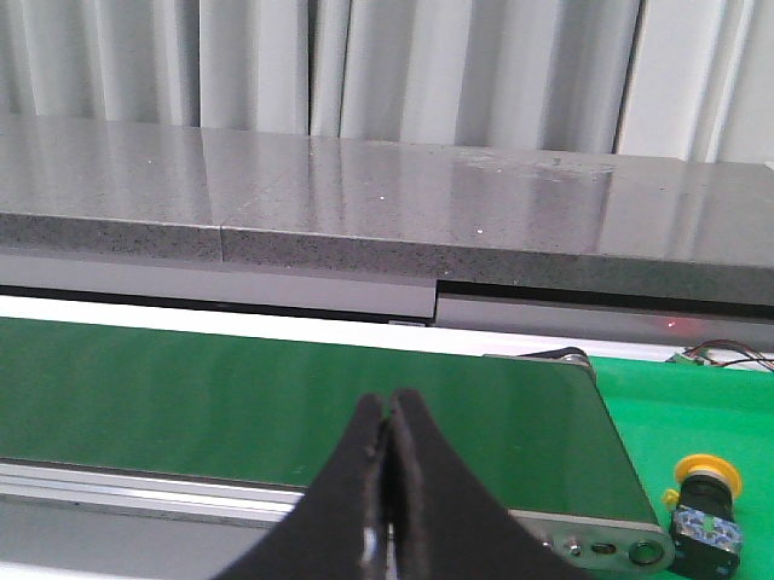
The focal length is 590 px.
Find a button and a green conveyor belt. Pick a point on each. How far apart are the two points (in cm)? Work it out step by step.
Button: at (705, 511), depth ≈ 35.2 cm
Green conveyor belt: at (302, 399), depth ≈ 37.1 cm
Gap across the image ≈ 24.6 cm
Depth gap = 37.1 − 35.2 = 1.9 cm
Straight-line distance = √(gap across the image² + depth gap²) = √(24.6² + 1.9²) = 24.7 cm
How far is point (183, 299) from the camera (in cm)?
64.4
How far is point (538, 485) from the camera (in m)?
0.310
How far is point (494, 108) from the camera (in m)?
1.172
